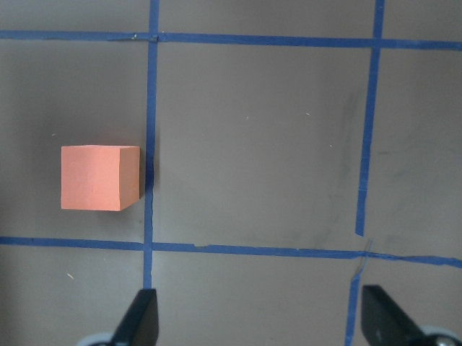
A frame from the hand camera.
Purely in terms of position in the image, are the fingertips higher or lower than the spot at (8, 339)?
The fingertips are higher in the image.
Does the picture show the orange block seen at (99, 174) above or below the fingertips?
In the picture, the orange block seen at (99, 174) is above the fingertips.
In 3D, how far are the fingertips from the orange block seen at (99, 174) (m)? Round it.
I'd put it at 0.23 m.
